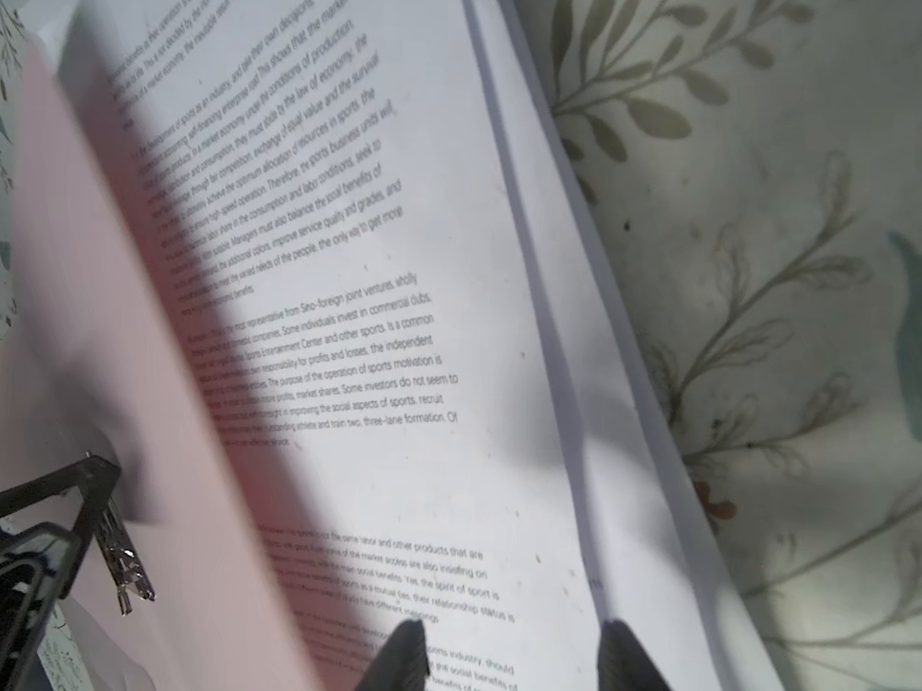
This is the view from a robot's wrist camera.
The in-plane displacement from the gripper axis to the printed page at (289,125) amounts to 7cm left and 9cm up.
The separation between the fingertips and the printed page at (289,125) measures 15cm.
